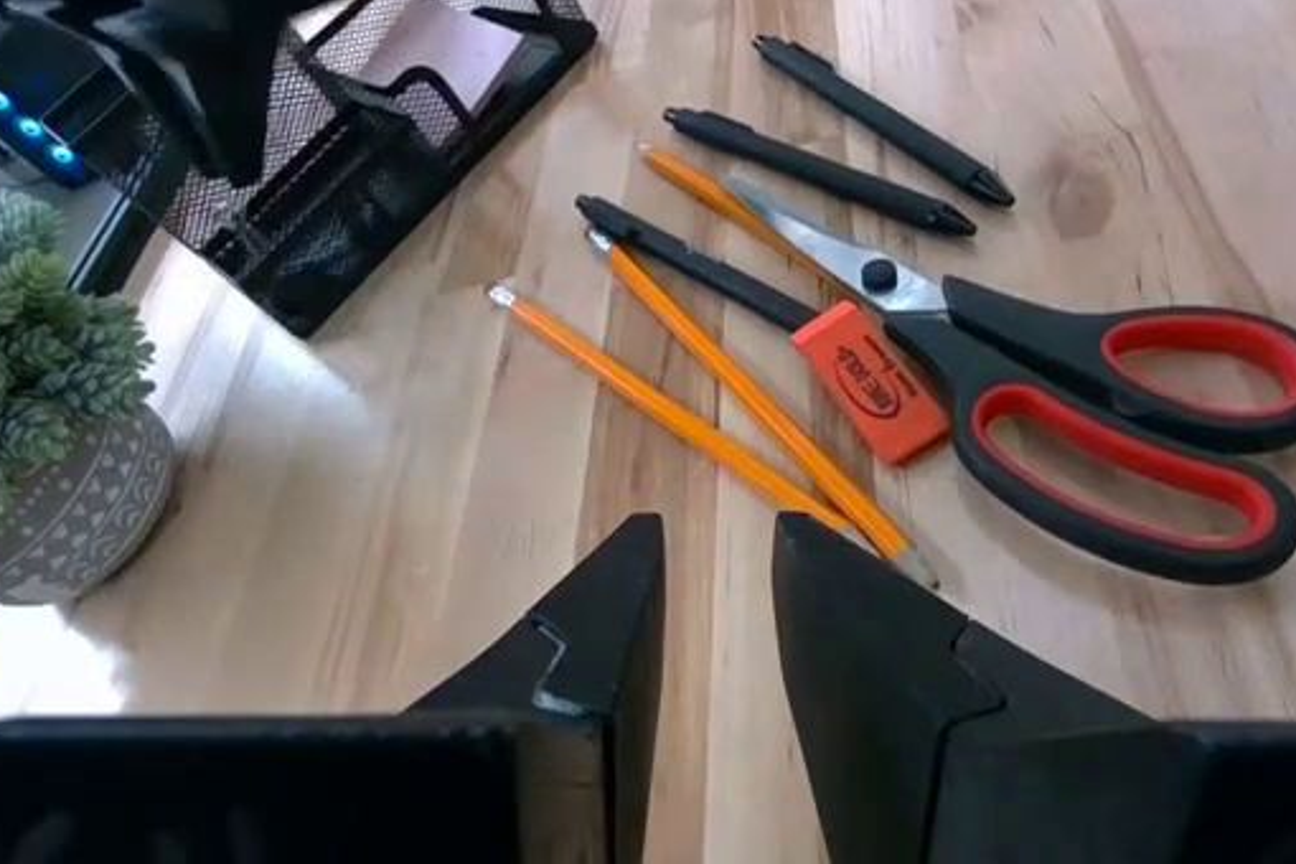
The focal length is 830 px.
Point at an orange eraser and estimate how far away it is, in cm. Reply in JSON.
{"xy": [872, 374], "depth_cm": 22.5}
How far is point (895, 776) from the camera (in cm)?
6.7
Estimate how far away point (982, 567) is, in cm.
19.6
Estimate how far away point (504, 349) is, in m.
0.31
